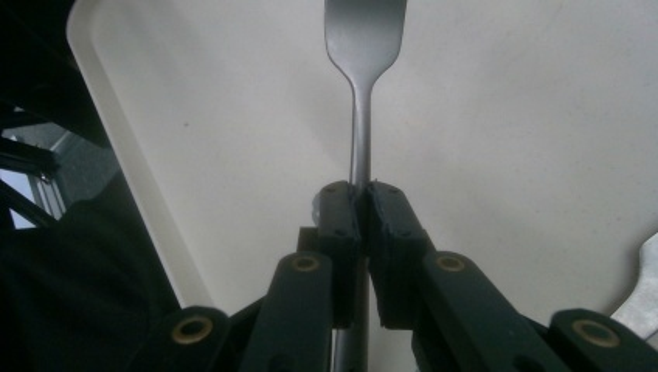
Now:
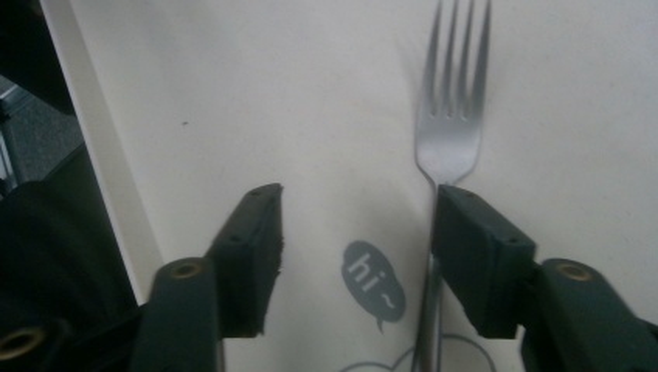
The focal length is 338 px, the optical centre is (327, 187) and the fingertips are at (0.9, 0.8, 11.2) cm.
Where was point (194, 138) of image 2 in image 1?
[195, 136]
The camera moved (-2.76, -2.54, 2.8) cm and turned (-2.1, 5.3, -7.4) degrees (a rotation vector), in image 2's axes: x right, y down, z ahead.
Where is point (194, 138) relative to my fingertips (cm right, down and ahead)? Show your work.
In image 1: (195, 136)
Lens distortion: small
With the camera's turn undone = (195, 136) rotated by (2.1, -5.3, 7.4) degrees = (165, 101)
Parallax in y = 101 - 138 = -37 px
Pixels from centre = 101 - 187 = -86 px
Depth = (focal length * move down - pixels from centre * move ahead) / parallax = (338 * (-2.54) - (-86) * 2.8) / (-37) = (-858.52 - (-240.8)) / (-37) = -617.72 / (-37) = 16.7 cm
Right of the camera = (x - centre x) * depth / focal length = (194 - 327) * 16.7 / 338 = -6.6 cm
Down from the camera = (y - centre y) * depth / focal length = (138 - 187) * 16.7 / 338 = -2.4 cm
From the fingertips = (right, down, depth) - fingertips = (-6.6, -2.4, 16.7) - (0.9, 0.8, 11.2) = (-7.5, -3.2, 5.5) cm
Would closing now pinch that exact spot? no
